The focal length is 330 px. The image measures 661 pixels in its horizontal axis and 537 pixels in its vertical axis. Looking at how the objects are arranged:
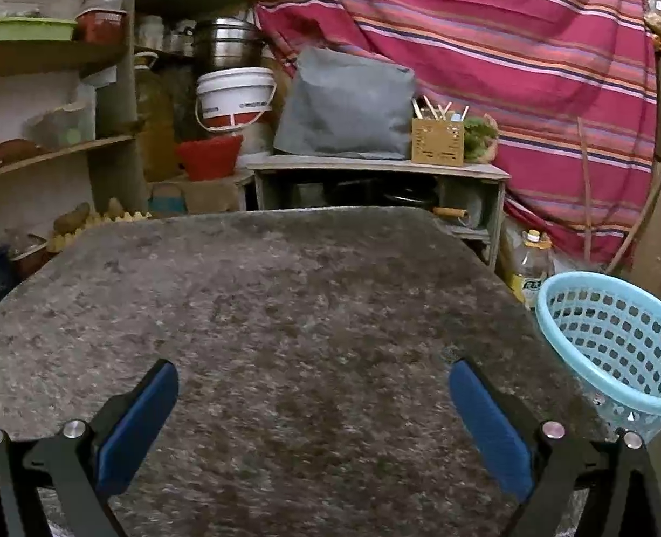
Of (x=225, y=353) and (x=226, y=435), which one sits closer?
(x=226, y=435)

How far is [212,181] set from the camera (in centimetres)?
90.7

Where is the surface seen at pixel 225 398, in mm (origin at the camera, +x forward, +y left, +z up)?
(220, 75, -95)

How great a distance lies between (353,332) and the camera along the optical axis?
0.291 meters

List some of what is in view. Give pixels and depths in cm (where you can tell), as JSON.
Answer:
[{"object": "yellow-capped bottle", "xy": [530, 262], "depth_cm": 105.9}, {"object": "light blue basket", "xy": [619, 345]}]

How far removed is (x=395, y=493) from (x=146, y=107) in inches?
47.05

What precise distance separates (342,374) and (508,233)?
1.198 metres

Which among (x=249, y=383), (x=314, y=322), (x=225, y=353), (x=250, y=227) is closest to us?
(x=249, y=383)

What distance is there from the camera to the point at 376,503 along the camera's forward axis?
145mm

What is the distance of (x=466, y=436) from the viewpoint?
180mm

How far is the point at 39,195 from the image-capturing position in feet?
2.310

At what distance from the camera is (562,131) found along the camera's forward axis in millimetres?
1042

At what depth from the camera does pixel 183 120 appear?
1.122 meters

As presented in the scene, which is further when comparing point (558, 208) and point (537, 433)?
point (558, 208)

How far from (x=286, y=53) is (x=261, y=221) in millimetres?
980

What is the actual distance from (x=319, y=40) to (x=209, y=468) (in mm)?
1341

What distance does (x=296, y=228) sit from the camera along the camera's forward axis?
548 millimetres

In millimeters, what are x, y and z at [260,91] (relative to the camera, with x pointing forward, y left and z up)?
(1045, 245, 632)
